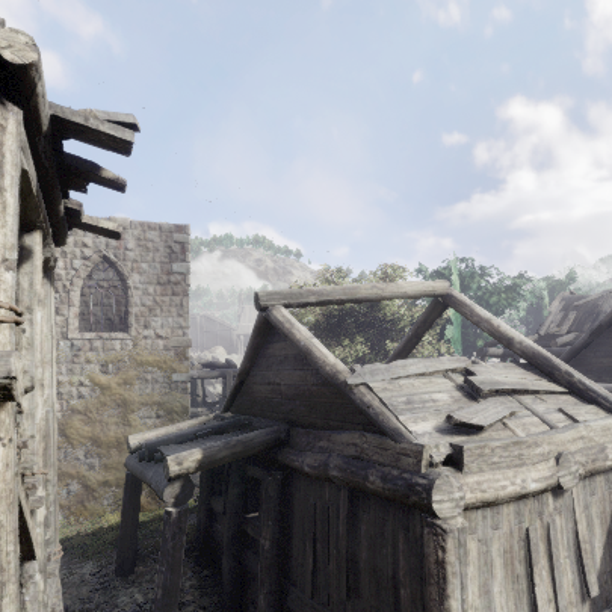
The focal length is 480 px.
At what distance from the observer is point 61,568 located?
520 inches

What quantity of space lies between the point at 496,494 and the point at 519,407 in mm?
2136

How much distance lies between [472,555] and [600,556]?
9.65ft

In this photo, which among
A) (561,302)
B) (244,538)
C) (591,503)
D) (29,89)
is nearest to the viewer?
(29,89)

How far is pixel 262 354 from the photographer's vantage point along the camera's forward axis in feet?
36.3

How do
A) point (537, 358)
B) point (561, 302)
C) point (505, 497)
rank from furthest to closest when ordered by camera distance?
point (561, 302) > point (537, 358) > point (505, 497)

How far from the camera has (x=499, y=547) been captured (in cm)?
628

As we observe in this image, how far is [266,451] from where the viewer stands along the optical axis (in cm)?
1048

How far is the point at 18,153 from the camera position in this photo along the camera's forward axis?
15.2ft

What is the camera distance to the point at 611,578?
724 cm

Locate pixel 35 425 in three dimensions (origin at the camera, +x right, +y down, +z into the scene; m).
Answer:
(-3.23, 1.47, 6.21)

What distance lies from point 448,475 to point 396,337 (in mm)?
25036

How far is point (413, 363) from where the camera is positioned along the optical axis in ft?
27.9

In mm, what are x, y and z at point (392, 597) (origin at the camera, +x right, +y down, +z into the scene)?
(1207, 4015, 6368)

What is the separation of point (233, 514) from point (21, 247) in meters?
7.66

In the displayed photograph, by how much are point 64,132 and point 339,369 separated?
16.5 ft

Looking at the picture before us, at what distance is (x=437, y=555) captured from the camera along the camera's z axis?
223 inches

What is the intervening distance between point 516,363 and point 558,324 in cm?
2166

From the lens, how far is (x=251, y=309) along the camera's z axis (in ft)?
214

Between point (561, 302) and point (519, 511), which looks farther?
point (561, 302)

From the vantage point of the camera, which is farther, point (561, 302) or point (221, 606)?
point (561, 302)

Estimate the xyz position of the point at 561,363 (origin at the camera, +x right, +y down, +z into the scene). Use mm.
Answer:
(5275, 1194, 9356)

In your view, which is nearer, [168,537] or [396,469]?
[396,469]
